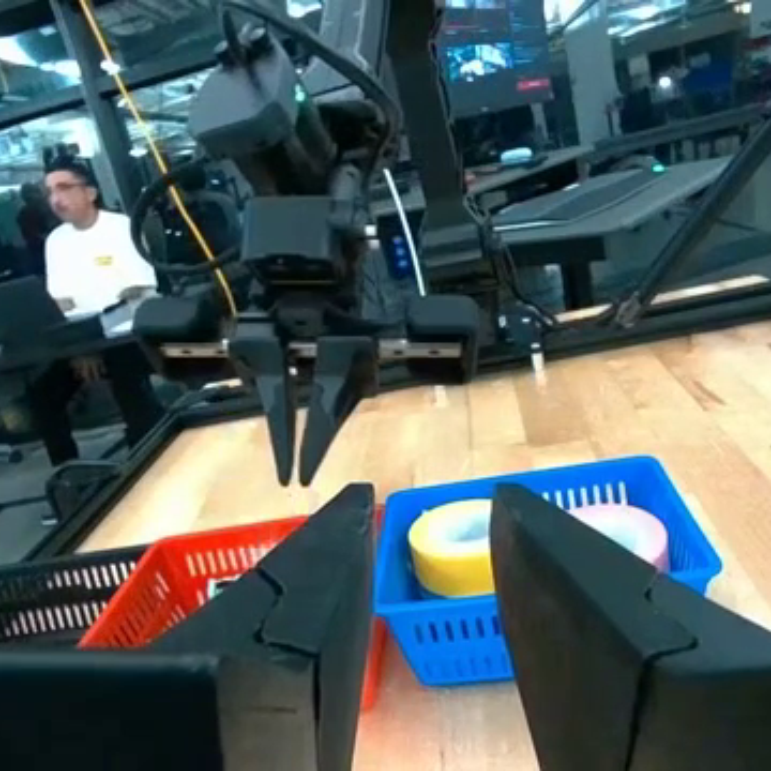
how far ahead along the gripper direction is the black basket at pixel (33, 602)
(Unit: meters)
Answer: approximately 0.282 metres
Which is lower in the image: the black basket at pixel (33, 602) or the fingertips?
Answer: the black basket at pixel (33, 602)
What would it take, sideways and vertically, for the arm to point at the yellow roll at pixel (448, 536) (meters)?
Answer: right by 0.033 metres / down by 0.142 metres
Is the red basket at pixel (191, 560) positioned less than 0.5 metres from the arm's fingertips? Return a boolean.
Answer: true
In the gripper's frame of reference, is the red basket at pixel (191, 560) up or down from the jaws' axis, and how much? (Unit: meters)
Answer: down by 0.188 metres
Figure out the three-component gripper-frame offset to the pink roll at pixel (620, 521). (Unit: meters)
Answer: right by 0.115 metres / down by 0.121 metres / forward by 0.204 metres
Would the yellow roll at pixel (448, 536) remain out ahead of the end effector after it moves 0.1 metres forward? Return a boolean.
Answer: true
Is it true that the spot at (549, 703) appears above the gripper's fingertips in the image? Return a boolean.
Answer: false
